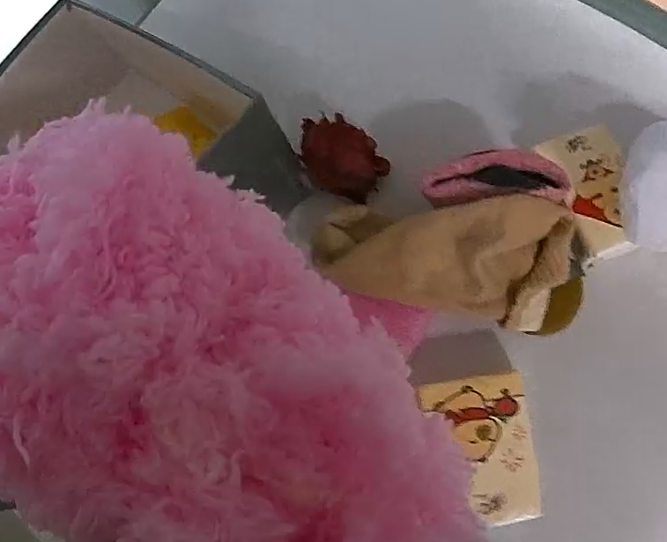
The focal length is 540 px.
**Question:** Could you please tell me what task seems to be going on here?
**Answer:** It looks as though assorted items are being sorted or moved between the table and an open box, though the picture doesn't make this certain.

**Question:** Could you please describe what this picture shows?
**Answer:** A large fluffy pink object fills much of the view over a pale surface, with a grey open-topped box, a dark red bumpy object, tan and pink fabric items, and two cream-coloured items printed with cartoon bears around it.

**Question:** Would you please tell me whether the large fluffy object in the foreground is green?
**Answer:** No, the large fluffy object is pink.

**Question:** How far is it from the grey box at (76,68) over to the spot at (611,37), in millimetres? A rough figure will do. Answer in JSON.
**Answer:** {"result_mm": 379}

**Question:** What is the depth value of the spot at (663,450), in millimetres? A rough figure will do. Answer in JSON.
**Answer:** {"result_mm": 240}

